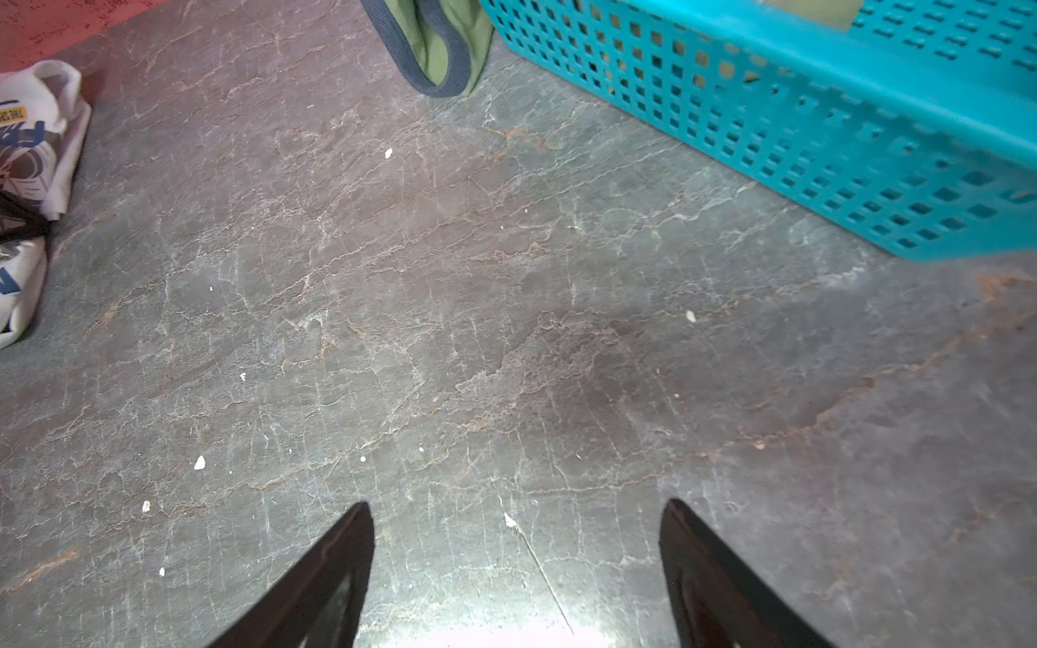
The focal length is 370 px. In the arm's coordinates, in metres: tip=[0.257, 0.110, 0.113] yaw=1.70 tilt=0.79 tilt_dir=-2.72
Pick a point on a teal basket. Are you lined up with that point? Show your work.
Teal basket: pixel (707, 59)
Where the gripper would land if lowered vertically: (564, 476)
Offset right in the image ≈ 0.074 m
Offset up in the image ≈ 0.154 m
Image right, in the arm's axes = (cos(yaw), sin(yaw)) = (cos(1.70), sin(1.70)) = (-0.129, 0.992)
Image up, in the arm's axes = (-sin(yaw), cos(yaw)) = (-0.992, -0.129)
Move = offset right × image right + offset up × image up = 0.074 × (-0.129, 0.992) + 0.154 × (-0.992, -0.129) = (-0.162, 0.054) m
Goal = tip + move = (0.257, 0.110) + (-0.162, 0.054) = (0.095, 0.164) m
Distance to move = √((-0.162)² + 0.054²) = 0.171 m
Lined up (within 0.02 m)? 0.171 ≥ 0.02, so no
